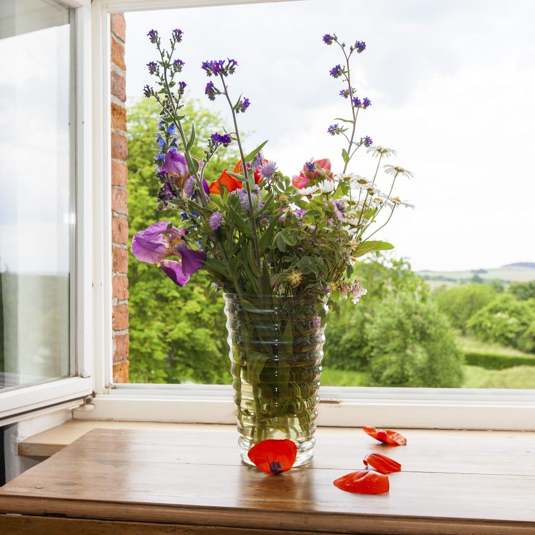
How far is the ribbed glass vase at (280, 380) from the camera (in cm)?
98.6
